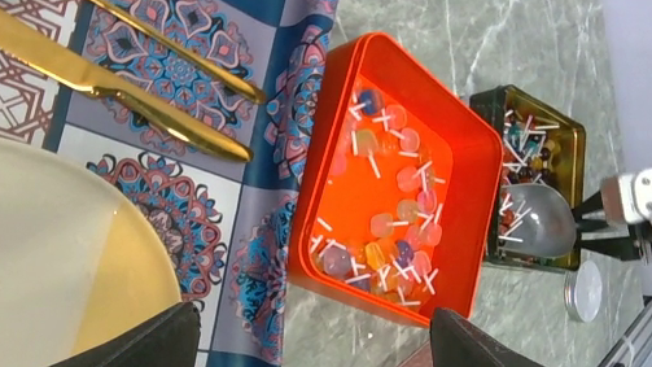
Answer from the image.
From the fingertips, the distance to the cream plate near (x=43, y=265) comes to 19 centimeters.
Distance from the fingertips to the orange tray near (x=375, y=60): 30 centimeters.
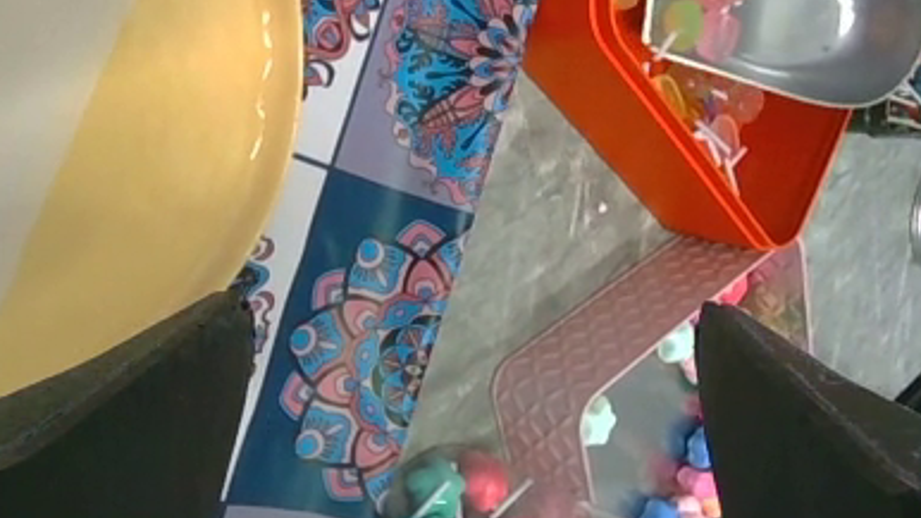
From the fingertips, the distance to the silver scoop comes to 33 centimeters.
Distance from the fingertips to the cream plate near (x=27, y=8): 16 centimeters.
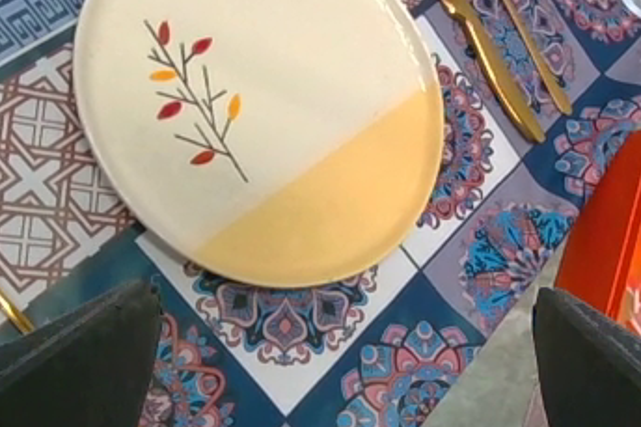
From the fingertips, the distance to the plate near (x=258, y=92) comes to 25 centimeters.
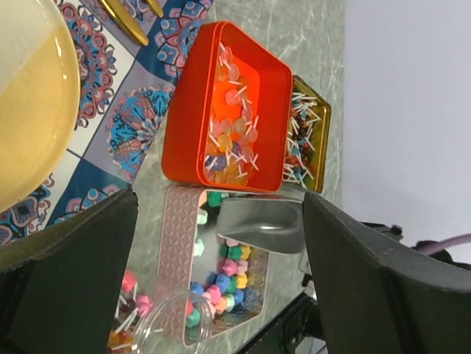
From the fingertips, the distance to the plate near (x=7, y=88) comes to 21 centimeters.
